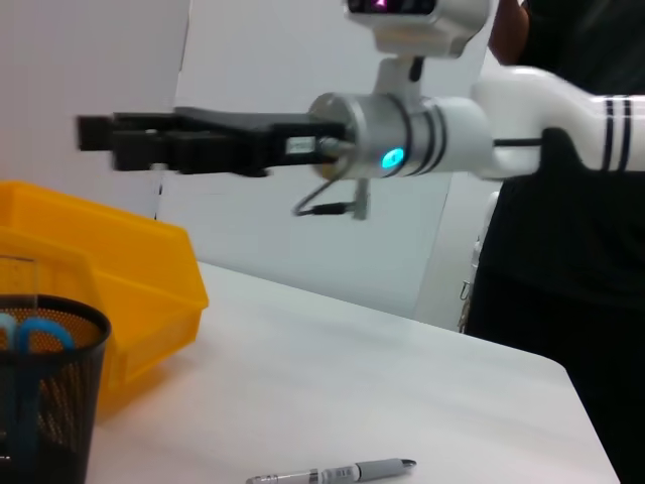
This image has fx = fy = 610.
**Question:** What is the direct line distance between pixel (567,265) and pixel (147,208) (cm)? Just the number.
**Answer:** 65.8

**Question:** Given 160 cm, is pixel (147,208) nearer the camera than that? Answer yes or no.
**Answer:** yes

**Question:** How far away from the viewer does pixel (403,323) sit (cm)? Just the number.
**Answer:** 80.3

